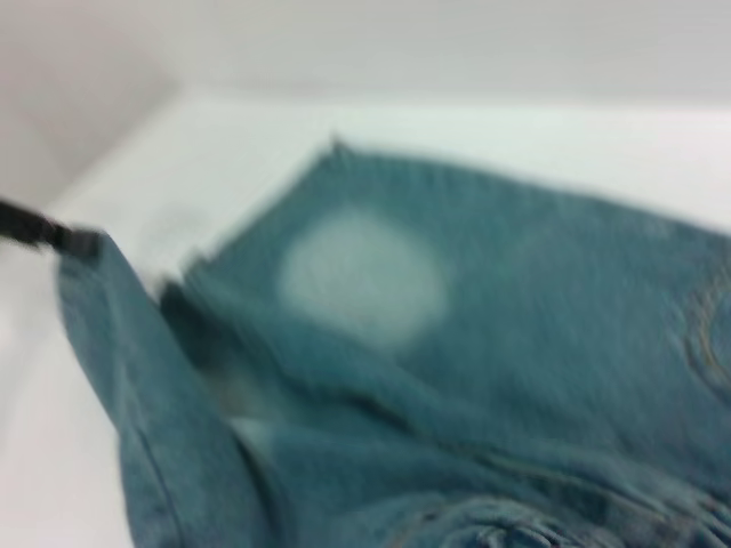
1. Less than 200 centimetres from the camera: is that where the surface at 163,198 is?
yes
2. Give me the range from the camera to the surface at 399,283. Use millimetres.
446 millimetres
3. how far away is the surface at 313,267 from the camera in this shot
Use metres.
0.503 metres
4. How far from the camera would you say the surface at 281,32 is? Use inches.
27.1 inches
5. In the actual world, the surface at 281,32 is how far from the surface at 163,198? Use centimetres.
20.7 centimetres
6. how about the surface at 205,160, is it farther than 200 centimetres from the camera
no
